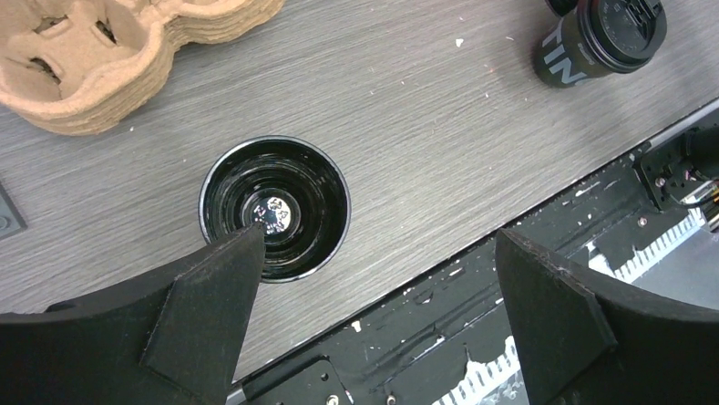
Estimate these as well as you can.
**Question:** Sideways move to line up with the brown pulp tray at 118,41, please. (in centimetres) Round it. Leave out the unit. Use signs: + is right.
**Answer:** -19

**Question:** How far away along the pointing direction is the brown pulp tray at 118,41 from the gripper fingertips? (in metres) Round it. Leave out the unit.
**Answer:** 0.17

